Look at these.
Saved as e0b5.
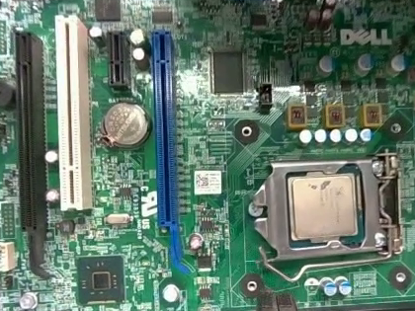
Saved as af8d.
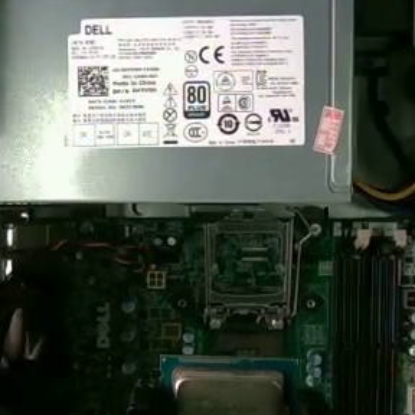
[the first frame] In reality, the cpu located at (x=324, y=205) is 3.3 centimetres wide.
